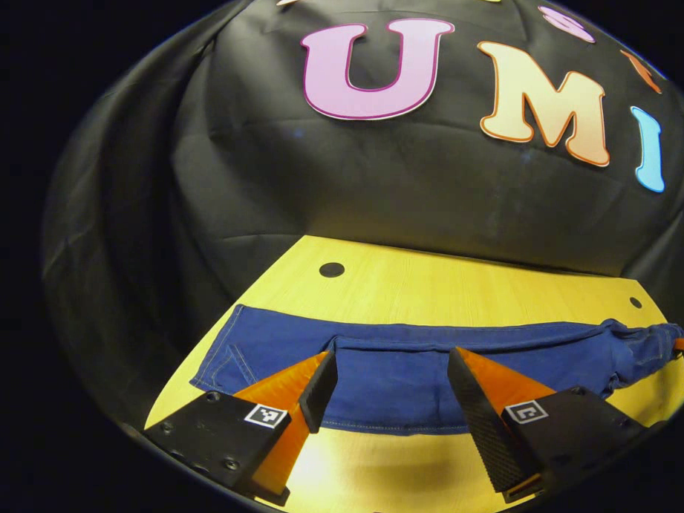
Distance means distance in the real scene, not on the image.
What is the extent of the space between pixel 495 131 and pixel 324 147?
337mm

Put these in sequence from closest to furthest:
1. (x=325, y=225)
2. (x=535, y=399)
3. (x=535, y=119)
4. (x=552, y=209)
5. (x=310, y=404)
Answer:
(x=535, y=399), (x=310, y=404), (x=535, y=119), (x=552, y=209), (x=325, y=225)

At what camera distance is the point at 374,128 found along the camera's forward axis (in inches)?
15.28

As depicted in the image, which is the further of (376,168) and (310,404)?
(376,168)

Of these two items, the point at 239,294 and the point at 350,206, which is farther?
the point at 239,294

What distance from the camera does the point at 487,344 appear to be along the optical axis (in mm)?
283

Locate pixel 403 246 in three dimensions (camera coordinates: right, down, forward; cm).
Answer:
(14.3, -2.6, 54.0)

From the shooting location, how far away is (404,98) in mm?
331

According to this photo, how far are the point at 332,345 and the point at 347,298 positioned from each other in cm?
12.6

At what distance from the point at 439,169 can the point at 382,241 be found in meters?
0.231

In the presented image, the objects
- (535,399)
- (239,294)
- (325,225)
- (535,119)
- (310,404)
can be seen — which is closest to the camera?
(535,399)

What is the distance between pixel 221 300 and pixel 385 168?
75.2 cm

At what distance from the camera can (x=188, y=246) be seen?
2.206 ft

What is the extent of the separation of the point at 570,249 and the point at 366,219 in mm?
501

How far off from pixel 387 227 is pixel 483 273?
9.98 inches

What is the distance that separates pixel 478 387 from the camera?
77 millimetres

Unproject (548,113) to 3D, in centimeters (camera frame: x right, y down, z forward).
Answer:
(36.1, -31.8, 23.5)

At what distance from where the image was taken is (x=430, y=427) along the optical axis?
0.192m

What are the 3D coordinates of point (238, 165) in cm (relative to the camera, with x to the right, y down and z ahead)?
(-28.0, -26.1, 53.3)

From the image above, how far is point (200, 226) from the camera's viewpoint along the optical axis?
2.145 ft

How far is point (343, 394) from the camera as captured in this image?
0.253 metres

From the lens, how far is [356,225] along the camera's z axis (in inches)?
21.40

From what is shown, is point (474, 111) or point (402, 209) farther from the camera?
point (402, 209)
